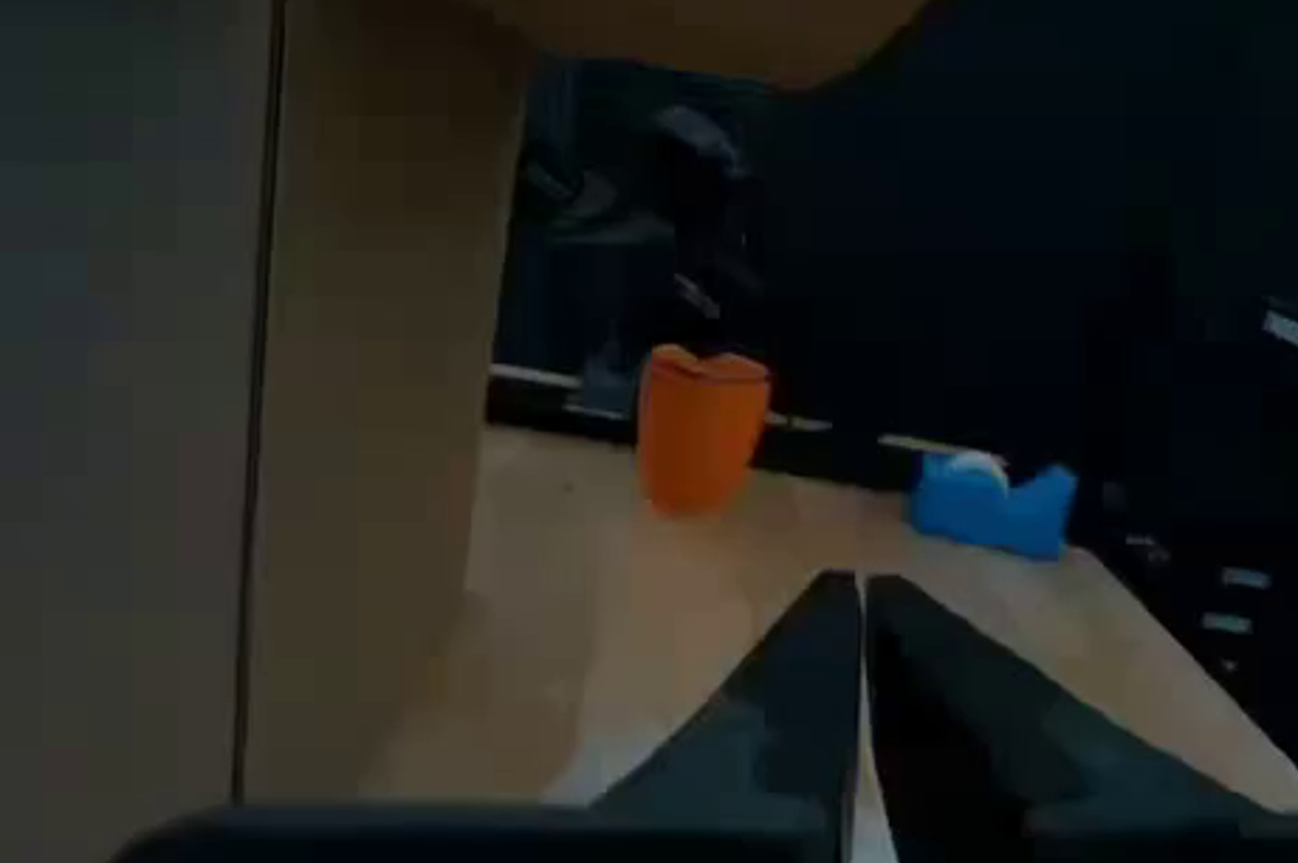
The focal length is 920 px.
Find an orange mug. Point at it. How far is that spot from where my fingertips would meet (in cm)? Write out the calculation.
Where the fingertips would meet: pixel (857, 610), depth ≈ 11.0 cm
Orange mug: pixel (704, 399), depth ≈ 58.6 cm
Forward = object depth - fingertip depth = 58.6 - 11.0 = 47.6 cm
Right of the fingertips ≈ -5.4 cm
Down from the fingertips ≈ -5.2 cm
Distance = √(forward² + right² + down²) = √(47.6² + (-5.4)² + (-5.2)²) = 48.2 cm
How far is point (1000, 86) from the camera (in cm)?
75.9
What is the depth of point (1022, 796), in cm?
5.8
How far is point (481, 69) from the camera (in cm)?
30.4
